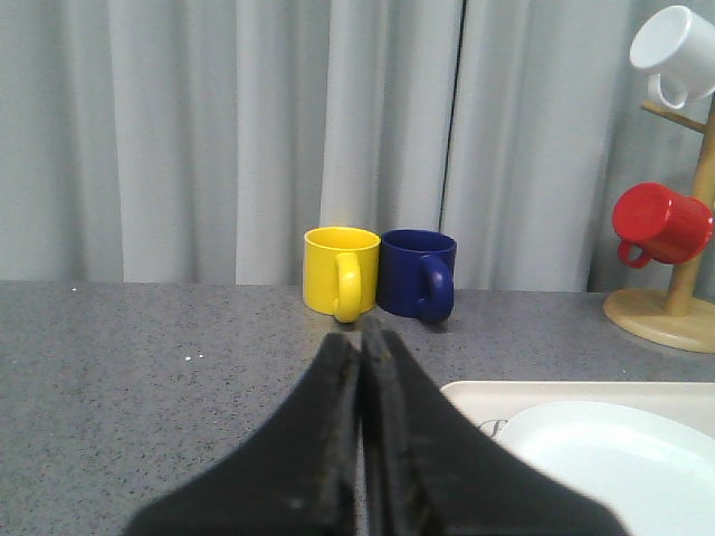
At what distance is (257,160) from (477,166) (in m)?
0.267

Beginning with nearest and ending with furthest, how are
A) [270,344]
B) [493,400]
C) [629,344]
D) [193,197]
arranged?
[493,400], [270,344], [629,344], [193,197]

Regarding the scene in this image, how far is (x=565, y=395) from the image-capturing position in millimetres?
480

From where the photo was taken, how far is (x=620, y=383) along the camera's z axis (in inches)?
19.34

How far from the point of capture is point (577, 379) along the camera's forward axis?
1.699ft

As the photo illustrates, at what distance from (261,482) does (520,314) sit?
0.626 m

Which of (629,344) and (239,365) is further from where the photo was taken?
(629,344)

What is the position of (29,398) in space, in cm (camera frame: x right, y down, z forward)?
(-26.7, 12.6, 44.9)

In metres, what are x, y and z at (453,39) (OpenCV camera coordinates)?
(0.107, -0.230, 0.622)

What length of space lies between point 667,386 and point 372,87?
17.06 inches

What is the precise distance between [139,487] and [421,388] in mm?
339

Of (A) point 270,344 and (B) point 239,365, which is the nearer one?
(B) point 239,365

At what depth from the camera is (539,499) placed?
0.197 ft

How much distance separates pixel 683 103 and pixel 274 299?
0.482 metres

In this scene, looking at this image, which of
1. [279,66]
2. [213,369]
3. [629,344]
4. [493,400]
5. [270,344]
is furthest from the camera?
[279,66]

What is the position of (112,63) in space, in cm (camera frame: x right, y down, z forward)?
(-27.5, -20.1, 61.7)

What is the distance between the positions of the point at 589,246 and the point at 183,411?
529 millimetres

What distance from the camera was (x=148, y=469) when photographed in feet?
1.237

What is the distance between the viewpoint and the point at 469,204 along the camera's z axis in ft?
2.238

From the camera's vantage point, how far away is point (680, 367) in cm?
54.8

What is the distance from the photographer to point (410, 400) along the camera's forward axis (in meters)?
0.087

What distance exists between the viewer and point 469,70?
62.9 centimetres

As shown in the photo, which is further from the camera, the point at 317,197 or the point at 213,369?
the point at 317,197
